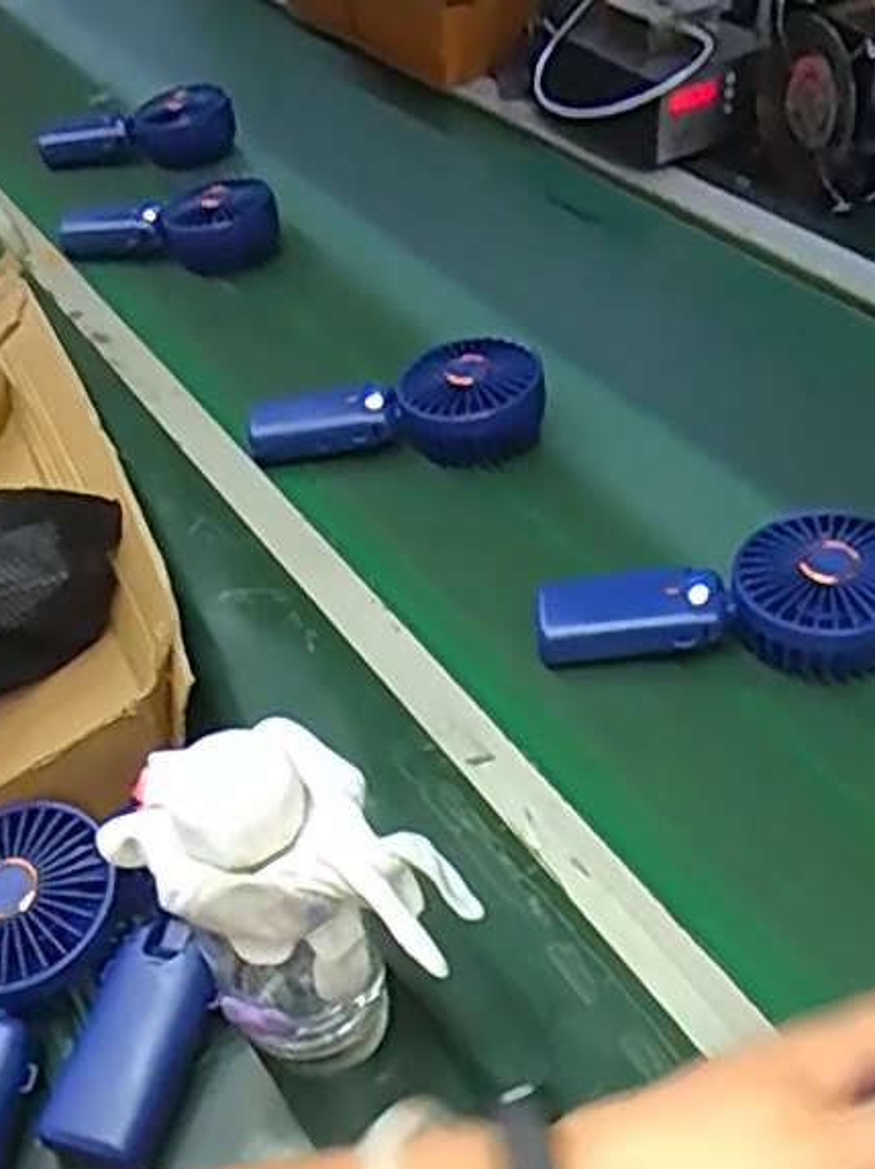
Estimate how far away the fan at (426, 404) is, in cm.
73.2
